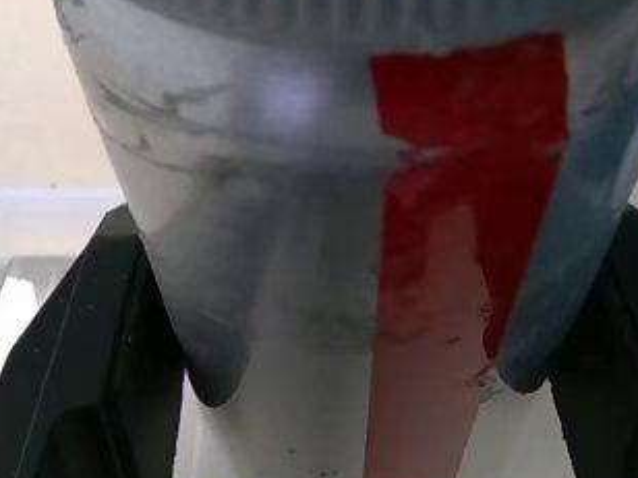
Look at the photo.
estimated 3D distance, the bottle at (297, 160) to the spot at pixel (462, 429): 4.9 cm
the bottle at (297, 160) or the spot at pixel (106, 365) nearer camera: the bottle at (297, 160)
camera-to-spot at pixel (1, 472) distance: 7.3 cm
